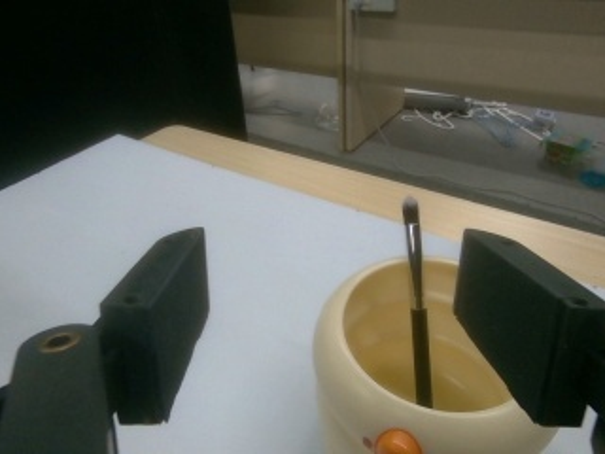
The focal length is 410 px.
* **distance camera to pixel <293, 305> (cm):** 31.5
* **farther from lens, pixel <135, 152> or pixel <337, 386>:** pixel <135, 152>
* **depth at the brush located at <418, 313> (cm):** 18.8
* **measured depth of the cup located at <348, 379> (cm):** 15.7
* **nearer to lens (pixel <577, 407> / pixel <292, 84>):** pixel <577, 407>
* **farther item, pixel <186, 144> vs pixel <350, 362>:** pixel <186, 144>
